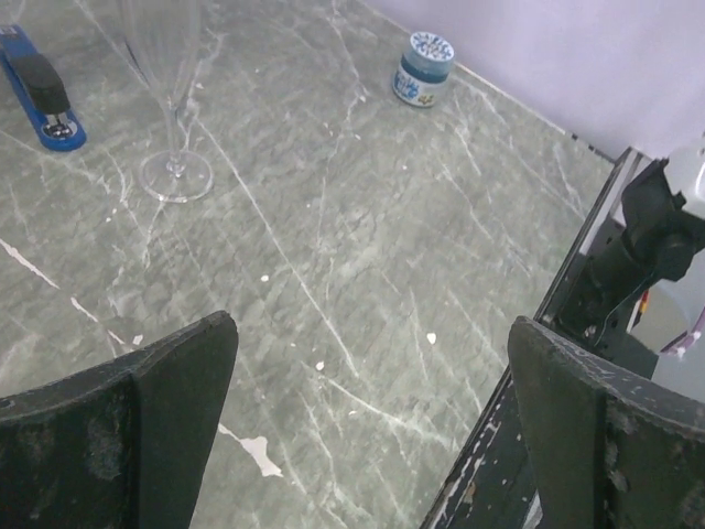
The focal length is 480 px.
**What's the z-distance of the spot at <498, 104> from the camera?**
26 inches

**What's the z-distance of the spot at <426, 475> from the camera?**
14 inches

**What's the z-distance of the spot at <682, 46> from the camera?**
22 inches

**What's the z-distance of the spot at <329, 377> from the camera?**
15 inches

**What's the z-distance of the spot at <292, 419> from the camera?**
14 inches

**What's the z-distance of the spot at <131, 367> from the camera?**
4 inches

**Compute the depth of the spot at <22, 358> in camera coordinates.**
14 inches

